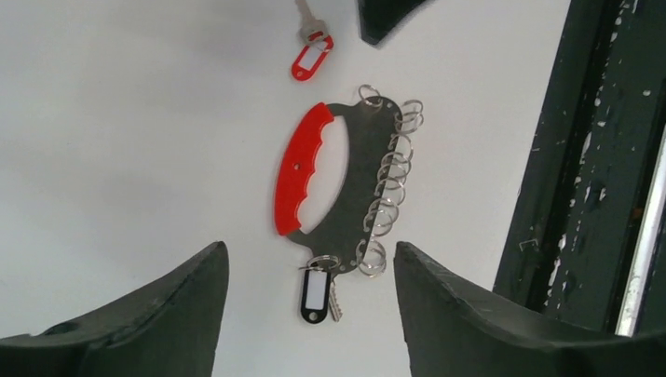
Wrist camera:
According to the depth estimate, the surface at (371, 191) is 33.1 cm from the camera.
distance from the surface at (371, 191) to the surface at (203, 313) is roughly 23.7 cm
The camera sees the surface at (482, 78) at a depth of 33.4 cm.
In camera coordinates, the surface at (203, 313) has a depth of 10.6 cm.
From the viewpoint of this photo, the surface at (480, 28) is 34.2 cm away.
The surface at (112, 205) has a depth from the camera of 36.6 cm.
